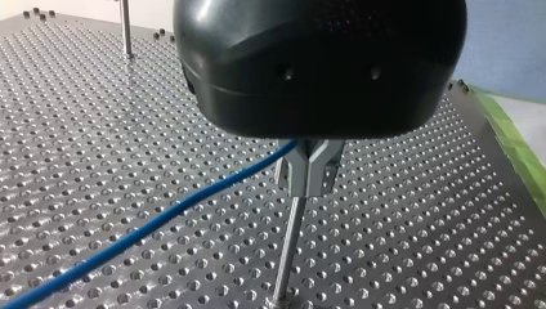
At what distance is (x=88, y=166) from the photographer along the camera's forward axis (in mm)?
369

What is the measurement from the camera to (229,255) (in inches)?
11.77

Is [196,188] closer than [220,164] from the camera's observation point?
Yes

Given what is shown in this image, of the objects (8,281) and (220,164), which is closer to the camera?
(8,281)

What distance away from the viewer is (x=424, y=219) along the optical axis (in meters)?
0.369

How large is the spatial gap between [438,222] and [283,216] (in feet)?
0.493

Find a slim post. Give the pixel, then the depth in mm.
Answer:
[287, 249], 239 mm

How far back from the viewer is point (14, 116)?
0.422m

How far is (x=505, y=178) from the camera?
455mm

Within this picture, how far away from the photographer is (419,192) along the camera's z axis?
0.405 meters

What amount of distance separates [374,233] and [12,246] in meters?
0.281

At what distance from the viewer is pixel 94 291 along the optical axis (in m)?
0.261

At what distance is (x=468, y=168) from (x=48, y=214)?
435 mm

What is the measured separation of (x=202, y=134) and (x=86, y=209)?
0.523 ft

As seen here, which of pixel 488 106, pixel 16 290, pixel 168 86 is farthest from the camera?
pixel 488 106

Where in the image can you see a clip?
[309,169]

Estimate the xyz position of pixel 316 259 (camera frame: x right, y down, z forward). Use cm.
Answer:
(3.1, 7.3, 30.9)

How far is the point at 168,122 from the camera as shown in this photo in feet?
1.498

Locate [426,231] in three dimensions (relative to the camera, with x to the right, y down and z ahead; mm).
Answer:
(135, 58, 355)
